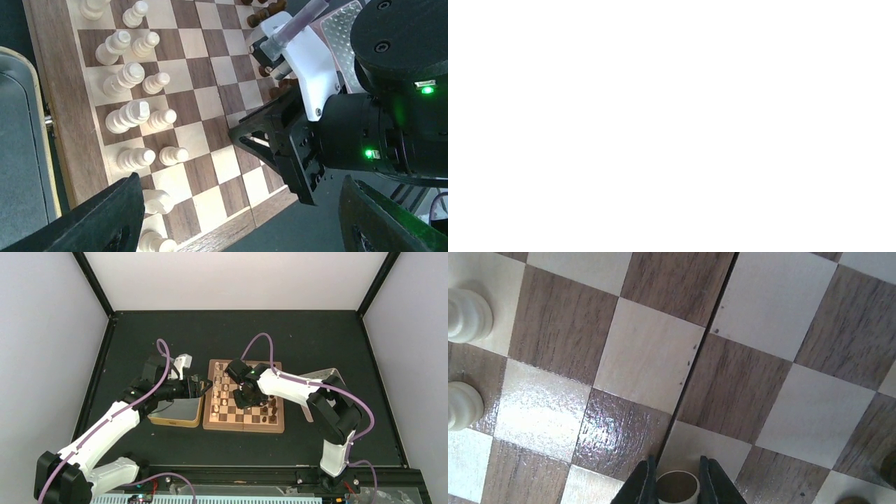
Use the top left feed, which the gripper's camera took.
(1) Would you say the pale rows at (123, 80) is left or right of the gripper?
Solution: left
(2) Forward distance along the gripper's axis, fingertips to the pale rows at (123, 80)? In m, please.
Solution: 0.111 meters
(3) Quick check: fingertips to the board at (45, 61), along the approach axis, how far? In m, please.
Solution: 0.119 meters
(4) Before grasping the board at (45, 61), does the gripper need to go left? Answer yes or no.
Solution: yes
